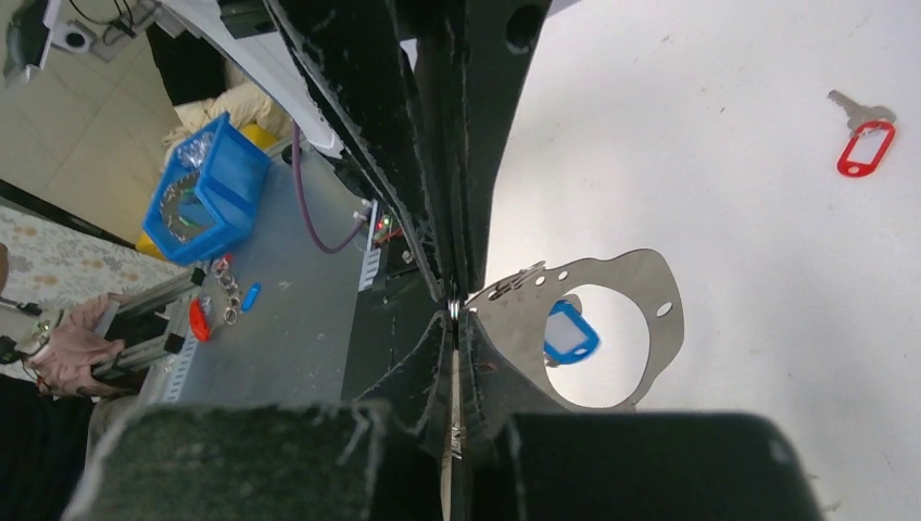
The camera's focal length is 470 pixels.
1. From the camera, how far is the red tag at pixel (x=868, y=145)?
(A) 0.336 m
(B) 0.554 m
A
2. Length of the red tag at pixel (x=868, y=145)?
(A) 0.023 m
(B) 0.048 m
B
